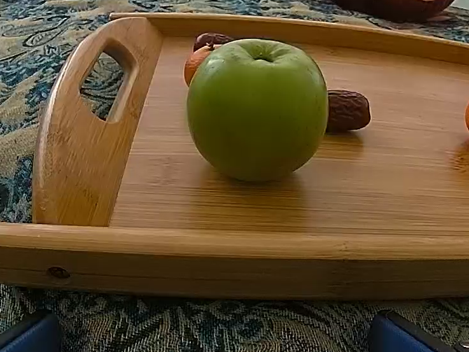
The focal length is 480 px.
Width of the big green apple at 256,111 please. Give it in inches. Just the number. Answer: 2.2
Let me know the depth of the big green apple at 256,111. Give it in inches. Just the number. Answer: 6.8
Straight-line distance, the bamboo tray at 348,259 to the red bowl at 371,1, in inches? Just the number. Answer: 16.7
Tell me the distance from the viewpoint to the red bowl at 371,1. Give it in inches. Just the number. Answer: 18.5
